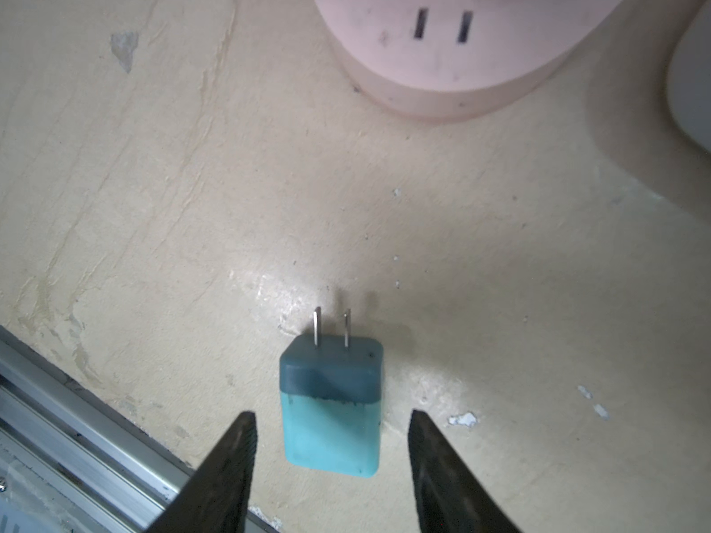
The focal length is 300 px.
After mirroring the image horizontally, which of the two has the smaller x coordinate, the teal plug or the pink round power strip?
The pink round power strip
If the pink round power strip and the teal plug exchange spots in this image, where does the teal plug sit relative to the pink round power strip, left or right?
Right
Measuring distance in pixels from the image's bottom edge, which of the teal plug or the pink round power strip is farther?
The pink round power strip
